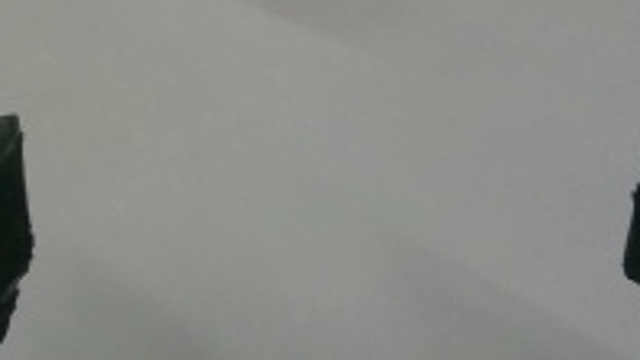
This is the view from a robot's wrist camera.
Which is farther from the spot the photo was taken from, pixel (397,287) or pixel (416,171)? pixel (416,171)
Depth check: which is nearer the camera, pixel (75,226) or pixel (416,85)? pixel (75,226)
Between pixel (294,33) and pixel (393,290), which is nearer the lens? pixel (393,290)
